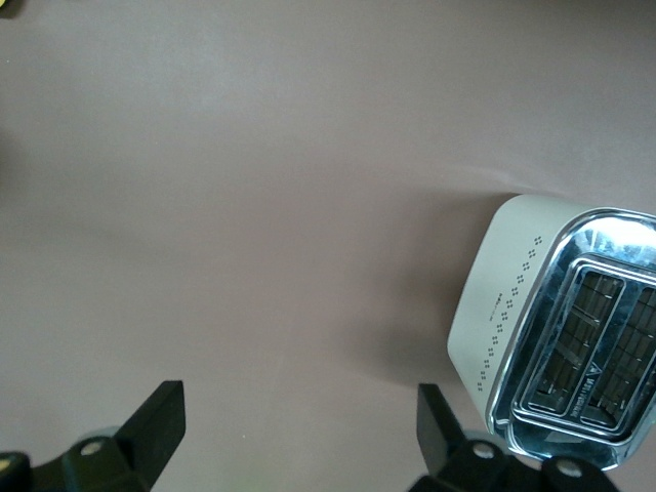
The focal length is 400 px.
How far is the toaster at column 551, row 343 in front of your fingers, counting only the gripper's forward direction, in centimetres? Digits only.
18.8

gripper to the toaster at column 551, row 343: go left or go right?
right

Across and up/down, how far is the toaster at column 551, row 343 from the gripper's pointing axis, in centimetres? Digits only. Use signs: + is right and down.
[21.4, 5.0]

